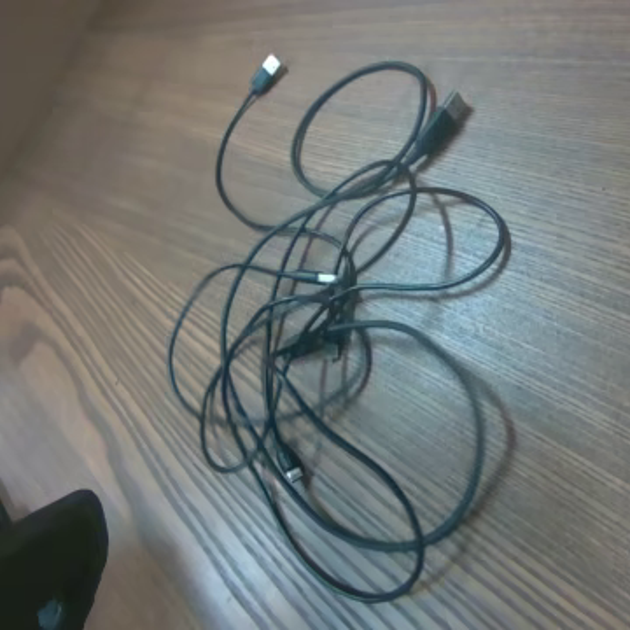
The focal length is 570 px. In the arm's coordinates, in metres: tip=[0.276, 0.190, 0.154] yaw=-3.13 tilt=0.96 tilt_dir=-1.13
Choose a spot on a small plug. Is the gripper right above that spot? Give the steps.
Small plug: pixel (270, 69)
Where the gripper would land: (595, 547)
Offset right in the image ≈ -0.208 m
Offset up in the image ≈ 0.363 m
Image right, in the arm's axes = (cos(yaw), sin(yaw)) = (cos(-3.13), sin(-3.13)) = (-1.000, -0.012)
Image up, in the arm's axes = (-sin(yaw), cos(yaw)) = (0.012, -1.000)
Move = offset right × image right + offset up × image up = -0.208 × (-1.000, -0.012) + 0.363 × (0.012, -1.000) = (0.212, -0.361) m
New position = tip + move = (0.276, 0.190) + (0.212, -0.361) = (0.488, -0.171) m
Distance to move = √(0.212² + (-0.361)²) = 0.419 m
Lined up (within 0.02 m)? 0.419 ≥ 0.02, so no
